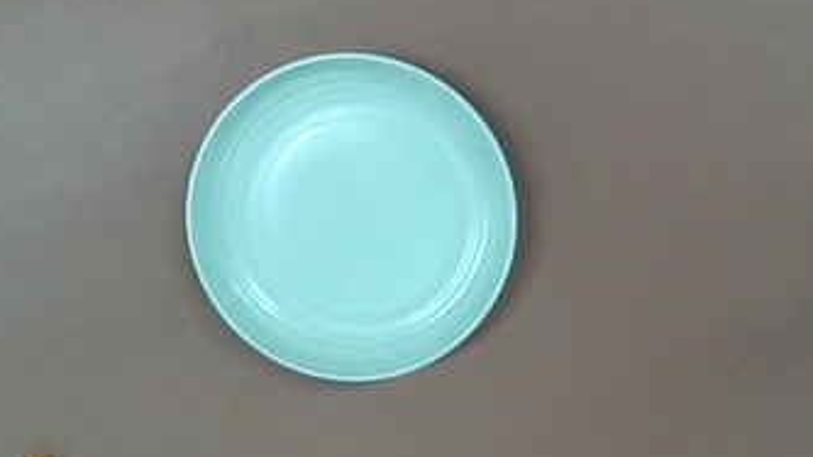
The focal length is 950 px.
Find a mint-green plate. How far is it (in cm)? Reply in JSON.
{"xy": [352, 208], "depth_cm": 58.8}
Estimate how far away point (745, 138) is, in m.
0.58
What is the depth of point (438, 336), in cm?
58.6
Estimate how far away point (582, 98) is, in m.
0.58
